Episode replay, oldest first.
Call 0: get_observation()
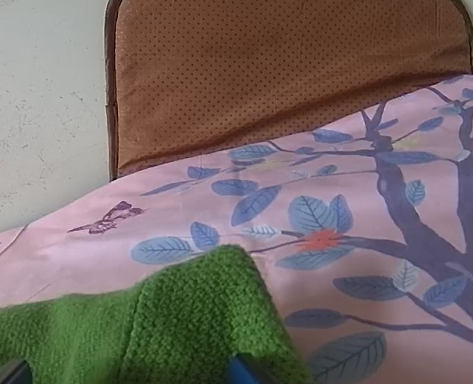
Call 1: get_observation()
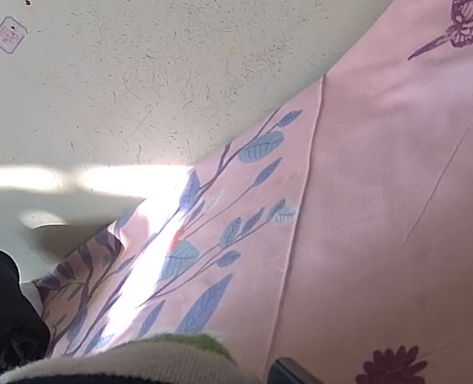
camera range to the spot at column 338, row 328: 6.9 inches.
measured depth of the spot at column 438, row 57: 9.6 inches.
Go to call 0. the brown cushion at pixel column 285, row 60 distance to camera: 19.2 inches.
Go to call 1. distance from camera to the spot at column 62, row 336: 16.8 inches.
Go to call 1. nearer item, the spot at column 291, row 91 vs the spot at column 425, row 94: The spot at column 425, row 94.
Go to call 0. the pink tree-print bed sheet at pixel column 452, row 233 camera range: 9.7 inches.
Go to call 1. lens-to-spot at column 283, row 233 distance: 10.3 inches.
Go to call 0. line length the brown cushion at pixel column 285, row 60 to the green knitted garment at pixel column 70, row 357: 15.4 inches.
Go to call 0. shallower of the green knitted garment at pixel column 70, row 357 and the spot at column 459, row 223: The green knitted garment at pixel column 70, row 357.
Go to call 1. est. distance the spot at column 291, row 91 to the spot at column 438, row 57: 6.9 inches.
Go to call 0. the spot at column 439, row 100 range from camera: 17.6 inches.
